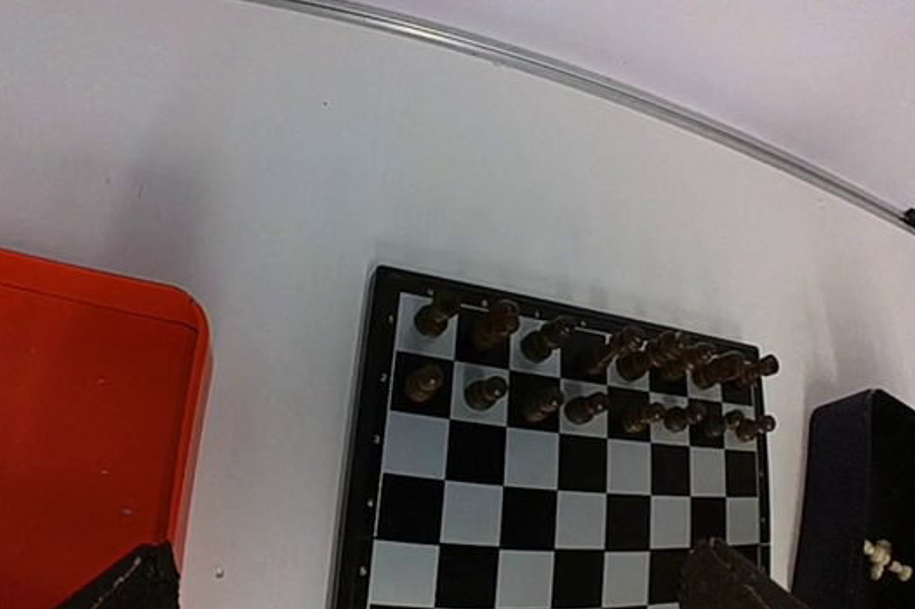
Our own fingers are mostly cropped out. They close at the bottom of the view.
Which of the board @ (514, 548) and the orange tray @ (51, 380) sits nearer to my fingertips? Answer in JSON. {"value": "board"}
